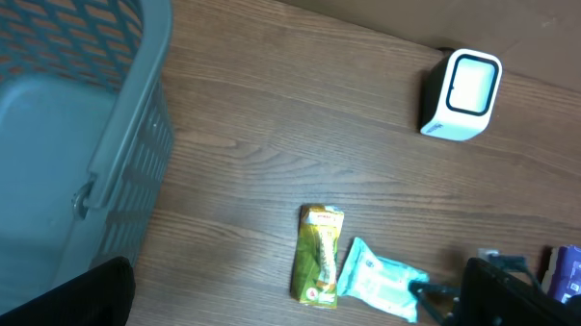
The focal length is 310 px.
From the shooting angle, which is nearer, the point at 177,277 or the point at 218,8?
the point at 177,277

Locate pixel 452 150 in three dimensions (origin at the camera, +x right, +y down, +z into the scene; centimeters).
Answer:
(27.4, -2.1, 52.5)

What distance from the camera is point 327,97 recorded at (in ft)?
1.66

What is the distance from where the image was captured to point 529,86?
22.55 inches

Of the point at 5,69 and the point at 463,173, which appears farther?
the point at 463,173

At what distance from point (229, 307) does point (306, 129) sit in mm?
282

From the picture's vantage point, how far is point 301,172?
47.8 cm

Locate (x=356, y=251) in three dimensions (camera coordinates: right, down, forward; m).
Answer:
(0.099, 0.132, 0.463)

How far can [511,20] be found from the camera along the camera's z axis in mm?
464

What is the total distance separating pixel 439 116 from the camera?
0.47 m

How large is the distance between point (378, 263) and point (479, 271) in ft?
1.31

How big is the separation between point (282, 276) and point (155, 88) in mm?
305

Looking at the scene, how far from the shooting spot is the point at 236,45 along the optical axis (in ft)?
1.64

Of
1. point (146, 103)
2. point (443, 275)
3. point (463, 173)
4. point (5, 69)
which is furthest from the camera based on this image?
point (463, 173)

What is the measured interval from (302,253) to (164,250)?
0.19 m

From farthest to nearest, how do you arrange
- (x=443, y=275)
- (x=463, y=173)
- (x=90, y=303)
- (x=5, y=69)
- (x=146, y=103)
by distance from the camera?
1. (x=463, y=173)
2. (x=443, y=275)
3. (x=5, y=69)
4. (x=146, y=103)
5. (x=90, y=303)

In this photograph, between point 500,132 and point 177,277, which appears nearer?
point 177,277

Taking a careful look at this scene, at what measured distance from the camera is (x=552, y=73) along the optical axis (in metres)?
0.55

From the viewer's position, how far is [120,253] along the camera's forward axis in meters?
0.32

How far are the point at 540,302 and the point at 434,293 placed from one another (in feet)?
1.44

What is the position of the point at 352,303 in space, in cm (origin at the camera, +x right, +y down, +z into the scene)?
(9.0, 20.6, 45.5)

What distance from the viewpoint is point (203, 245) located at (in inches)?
17.26

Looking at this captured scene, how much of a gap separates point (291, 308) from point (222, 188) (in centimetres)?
19.8
